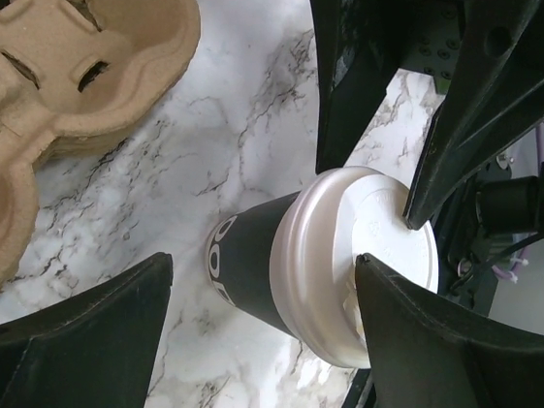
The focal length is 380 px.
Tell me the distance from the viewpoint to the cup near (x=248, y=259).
About 18.7 centimeters.
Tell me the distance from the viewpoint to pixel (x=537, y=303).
About 51.9 centimeters.
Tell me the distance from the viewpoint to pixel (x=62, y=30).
About 18.5 centimeters.
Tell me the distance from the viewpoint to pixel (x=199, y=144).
About 25.2 centimeters.
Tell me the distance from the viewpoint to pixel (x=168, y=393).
About 22.0 centimeters.
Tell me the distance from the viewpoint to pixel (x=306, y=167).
About 30.4 centimeters.
